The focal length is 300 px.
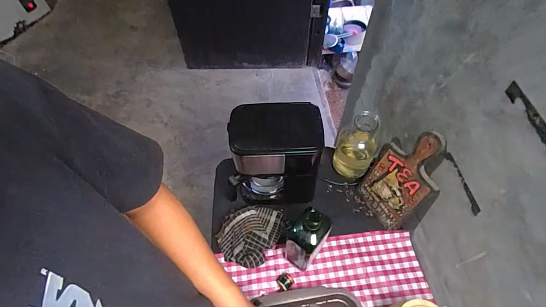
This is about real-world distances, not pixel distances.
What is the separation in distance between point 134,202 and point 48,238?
148 mm

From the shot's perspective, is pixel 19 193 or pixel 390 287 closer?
pixel 19 193

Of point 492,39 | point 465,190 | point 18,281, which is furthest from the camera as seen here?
point 465,190

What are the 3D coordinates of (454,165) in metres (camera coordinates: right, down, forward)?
(0.349, 0.023, 0.582)

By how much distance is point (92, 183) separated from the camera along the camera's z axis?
0.856 ft

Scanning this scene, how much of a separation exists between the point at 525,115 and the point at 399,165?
11.24 inches

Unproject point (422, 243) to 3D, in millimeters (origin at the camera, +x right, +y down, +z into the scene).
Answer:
(357, 215, 725)

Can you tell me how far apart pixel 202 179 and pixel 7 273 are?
154.3 centimetres

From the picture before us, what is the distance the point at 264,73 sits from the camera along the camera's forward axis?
2.200 metres

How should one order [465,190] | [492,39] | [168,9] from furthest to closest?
[168,9]
[465,190]
[492,39]

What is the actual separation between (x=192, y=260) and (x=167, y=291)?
131 millimetres

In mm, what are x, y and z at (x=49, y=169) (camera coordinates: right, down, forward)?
(-157, 11, 213)

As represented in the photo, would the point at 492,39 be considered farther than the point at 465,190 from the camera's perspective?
No

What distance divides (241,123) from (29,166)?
0.452m

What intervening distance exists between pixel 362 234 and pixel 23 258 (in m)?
0.714

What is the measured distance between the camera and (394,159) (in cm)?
69.4

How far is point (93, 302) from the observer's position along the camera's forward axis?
214mm

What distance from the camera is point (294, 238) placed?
1.983ft

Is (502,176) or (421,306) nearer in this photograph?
(502,176)

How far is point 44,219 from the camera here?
200 millimetres

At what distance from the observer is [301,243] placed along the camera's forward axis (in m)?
0.596

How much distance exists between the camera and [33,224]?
7.59 inches

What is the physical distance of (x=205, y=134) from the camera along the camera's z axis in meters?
1.899
